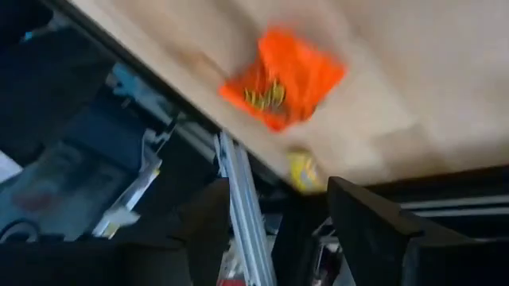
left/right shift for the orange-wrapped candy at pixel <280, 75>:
0.1cm to the left.
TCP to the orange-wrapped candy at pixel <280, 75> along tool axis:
3.6cm.
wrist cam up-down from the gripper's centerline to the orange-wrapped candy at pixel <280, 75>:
4.2cm up.
